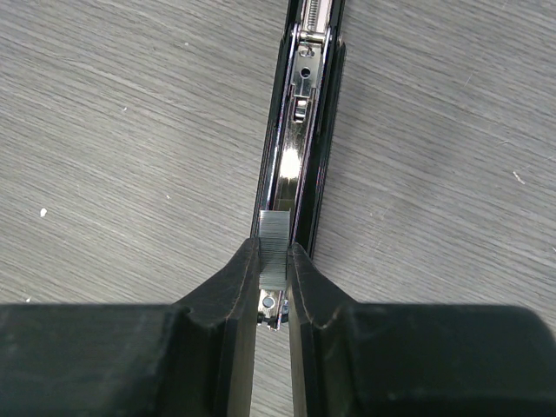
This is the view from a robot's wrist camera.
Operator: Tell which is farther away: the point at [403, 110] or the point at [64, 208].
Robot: the point at [64, 208]
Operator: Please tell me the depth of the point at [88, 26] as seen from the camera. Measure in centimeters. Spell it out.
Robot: eighteen centimetres
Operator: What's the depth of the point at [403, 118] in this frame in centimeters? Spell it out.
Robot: seventeen centimetres
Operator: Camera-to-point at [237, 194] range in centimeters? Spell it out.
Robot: nineteen centimetres
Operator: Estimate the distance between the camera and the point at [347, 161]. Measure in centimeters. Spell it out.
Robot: eighteen centimetres
